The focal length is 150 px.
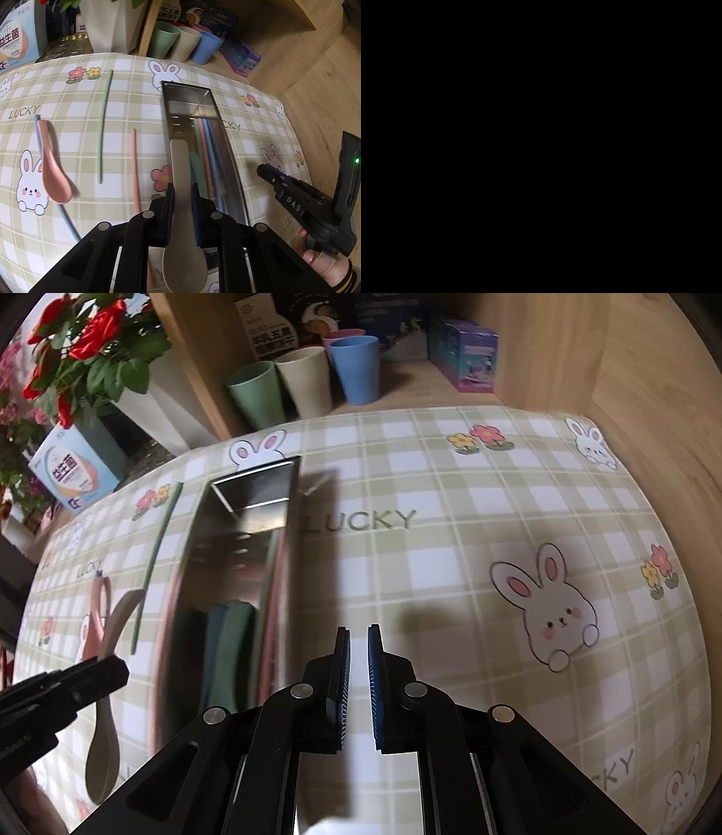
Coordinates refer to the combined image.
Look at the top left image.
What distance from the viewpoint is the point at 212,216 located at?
76mm

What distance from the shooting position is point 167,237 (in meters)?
0.066

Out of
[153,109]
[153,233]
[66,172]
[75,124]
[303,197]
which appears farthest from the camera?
[153,109]

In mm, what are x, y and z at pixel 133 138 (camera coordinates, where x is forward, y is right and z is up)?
(207, -69, 11)

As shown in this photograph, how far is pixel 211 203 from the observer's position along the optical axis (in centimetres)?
9.2

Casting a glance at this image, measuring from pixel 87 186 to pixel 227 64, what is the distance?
604 mm

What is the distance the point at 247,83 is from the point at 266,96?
0.297 ft

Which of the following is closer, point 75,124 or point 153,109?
point 75,124

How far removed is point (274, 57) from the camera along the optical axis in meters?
0.366

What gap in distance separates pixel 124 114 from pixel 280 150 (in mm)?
388

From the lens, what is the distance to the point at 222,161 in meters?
0.223

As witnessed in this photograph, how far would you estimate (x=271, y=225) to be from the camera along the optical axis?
21.7 cm

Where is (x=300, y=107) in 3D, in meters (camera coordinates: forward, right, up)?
(0.404, 0.453, 0.150)

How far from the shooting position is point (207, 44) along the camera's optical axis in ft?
1.137

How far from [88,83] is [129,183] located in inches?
8.06

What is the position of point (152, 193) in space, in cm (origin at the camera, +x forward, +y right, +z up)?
(18.2, -3.7, -6.1)

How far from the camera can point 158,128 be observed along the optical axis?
0.755 feet

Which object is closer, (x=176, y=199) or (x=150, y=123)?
(x=176, y=199)

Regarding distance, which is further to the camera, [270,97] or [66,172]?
[270,97]

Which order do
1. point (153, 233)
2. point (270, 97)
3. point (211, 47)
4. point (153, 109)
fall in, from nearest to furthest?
point (153, 233)
point (153, 109)
point (211, 47)
point (270, 97)

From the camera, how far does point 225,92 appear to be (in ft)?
1.151

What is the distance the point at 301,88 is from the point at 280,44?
18.8 cm

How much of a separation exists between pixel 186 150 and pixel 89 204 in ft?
0.448
